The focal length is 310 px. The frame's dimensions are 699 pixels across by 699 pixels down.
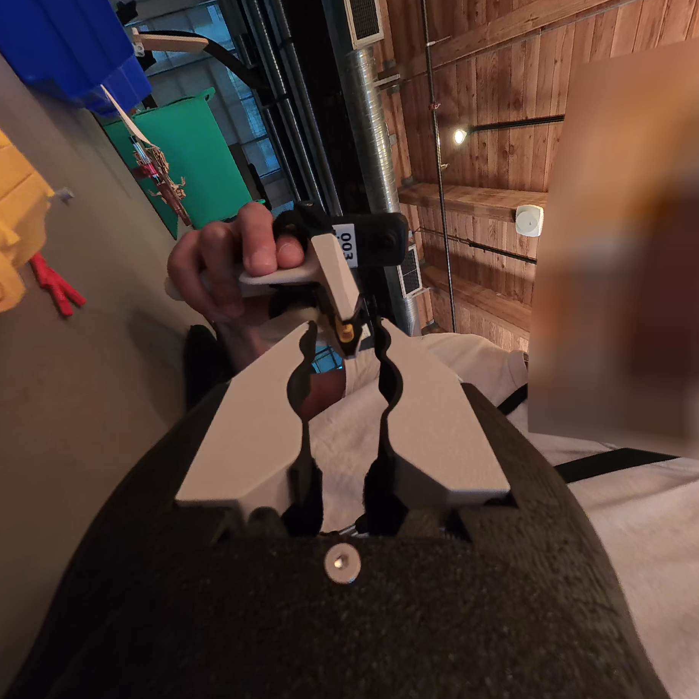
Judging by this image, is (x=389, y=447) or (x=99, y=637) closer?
(x=99, y=637)

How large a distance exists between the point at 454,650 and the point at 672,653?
0.271 meters

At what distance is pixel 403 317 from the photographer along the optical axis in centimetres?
481.7

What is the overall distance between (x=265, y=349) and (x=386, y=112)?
456.4cm

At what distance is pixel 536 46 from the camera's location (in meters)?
2.283

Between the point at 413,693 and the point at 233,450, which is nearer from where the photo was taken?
the point at 413,693

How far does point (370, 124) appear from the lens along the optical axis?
10.603 ft

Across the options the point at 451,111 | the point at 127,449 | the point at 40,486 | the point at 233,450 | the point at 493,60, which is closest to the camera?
the point at 233,450

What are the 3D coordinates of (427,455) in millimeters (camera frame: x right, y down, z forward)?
(18, 25, 72)

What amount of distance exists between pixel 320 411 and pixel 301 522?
0.172 m

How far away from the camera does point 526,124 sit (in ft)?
8.350

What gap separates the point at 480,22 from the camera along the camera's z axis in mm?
2527

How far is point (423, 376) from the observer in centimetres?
9.7

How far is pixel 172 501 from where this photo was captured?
62mm

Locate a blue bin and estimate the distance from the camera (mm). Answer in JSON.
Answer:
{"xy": [56, 37], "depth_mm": 270}

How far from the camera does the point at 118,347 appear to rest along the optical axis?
0.198 metres

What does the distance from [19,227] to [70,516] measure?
9.5 centimetres

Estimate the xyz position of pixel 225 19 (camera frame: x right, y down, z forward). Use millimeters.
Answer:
(-1997, -5312, 4987)

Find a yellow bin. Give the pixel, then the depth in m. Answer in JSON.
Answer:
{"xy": [5, 222], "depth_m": 0.078}
